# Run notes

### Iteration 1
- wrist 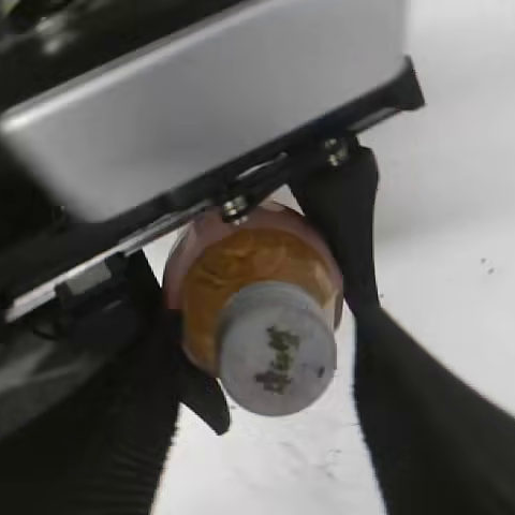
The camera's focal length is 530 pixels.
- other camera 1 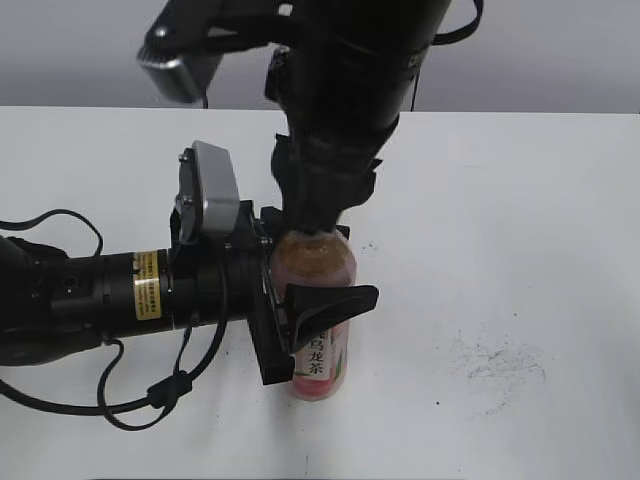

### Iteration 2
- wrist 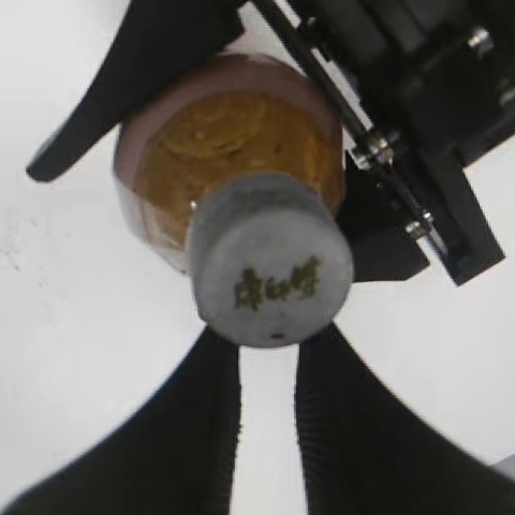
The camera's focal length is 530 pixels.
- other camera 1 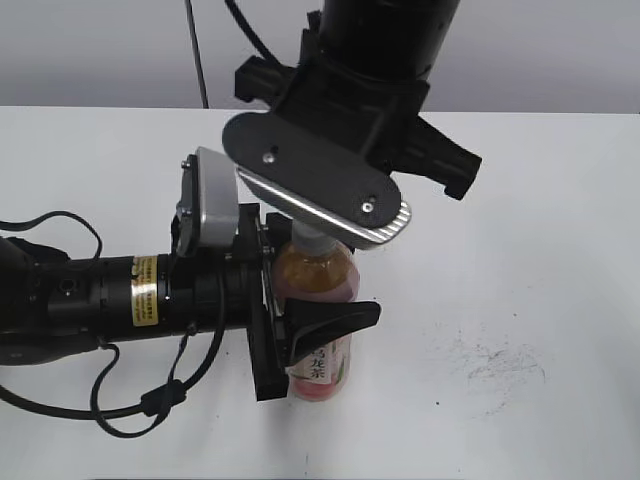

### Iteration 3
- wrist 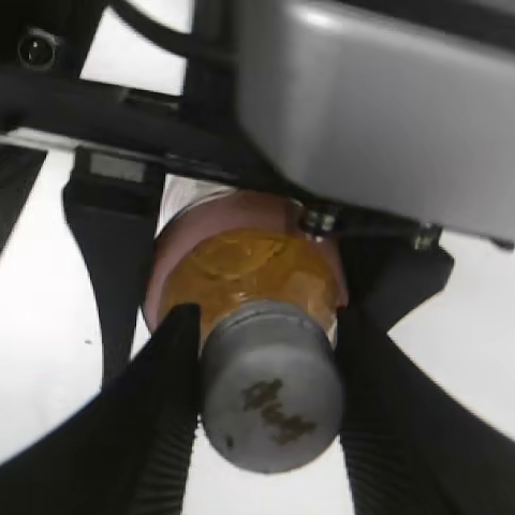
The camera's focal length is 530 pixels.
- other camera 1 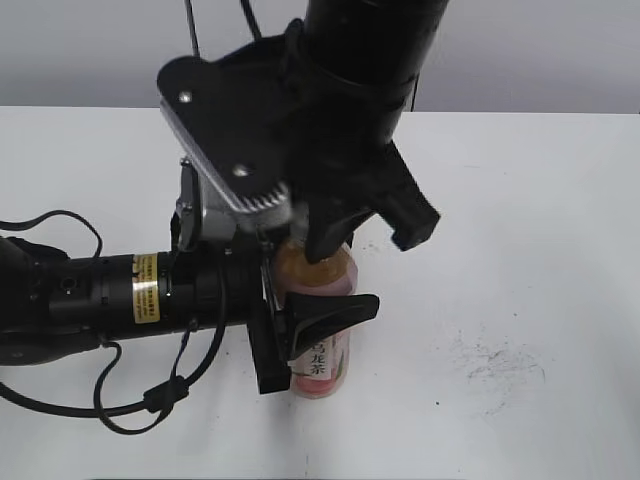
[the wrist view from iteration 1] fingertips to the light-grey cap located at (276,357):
0.1 cm right, then 0.3 cm down, then 0.0 cm forward.
